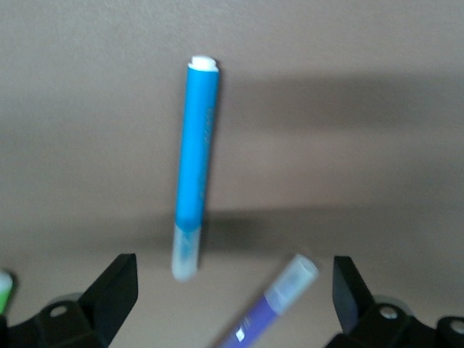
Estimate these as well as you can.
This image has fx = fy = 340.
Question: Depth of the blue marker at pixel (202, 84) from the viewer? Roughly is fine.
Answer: 17 centimetres

